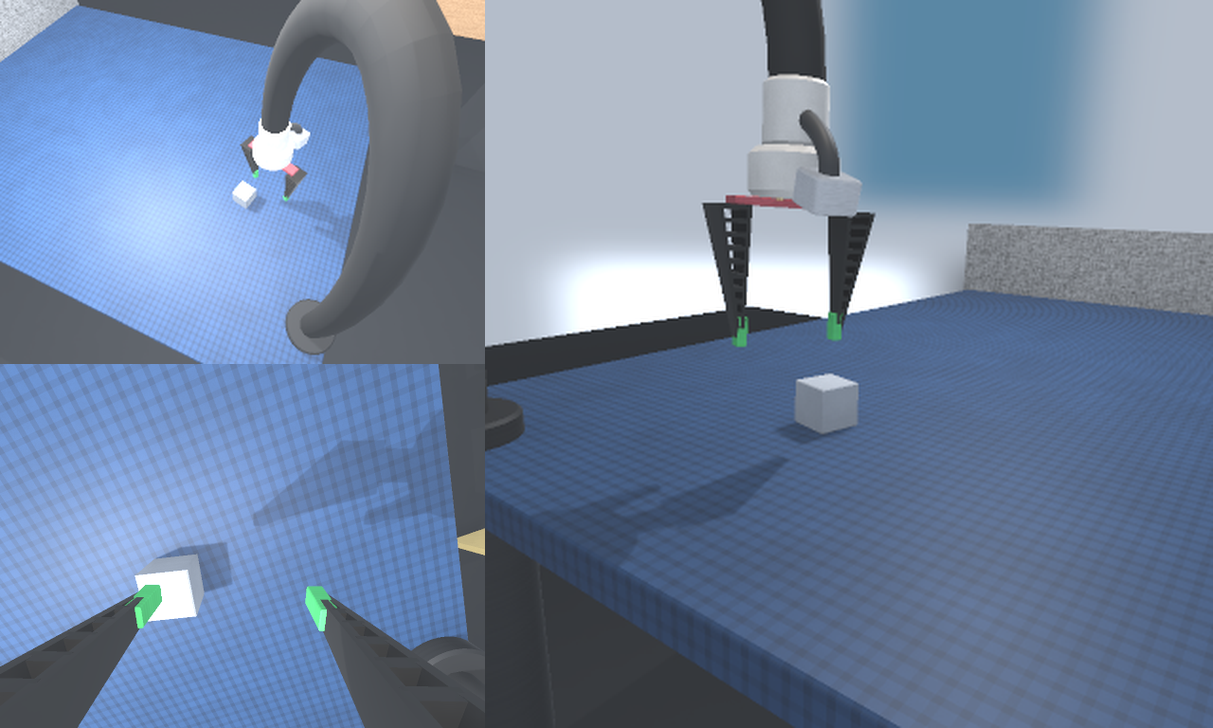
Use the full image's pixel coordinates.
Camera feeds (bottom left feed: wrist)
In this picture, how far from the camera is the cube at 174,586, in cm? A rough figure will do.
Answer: 16 centimeters
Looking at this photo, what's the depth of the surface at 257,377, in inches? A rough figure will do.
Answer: 6 inches
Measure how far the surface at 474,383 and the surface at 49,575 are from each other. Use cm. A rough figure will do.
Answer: 160 centimeters
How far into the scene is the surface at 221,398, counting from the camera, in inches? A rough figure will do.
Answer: 6 inches
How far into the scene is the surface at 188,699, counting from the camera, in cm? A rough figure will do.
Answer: 24 centimeters
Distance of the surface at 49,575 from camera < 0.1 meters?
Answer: no
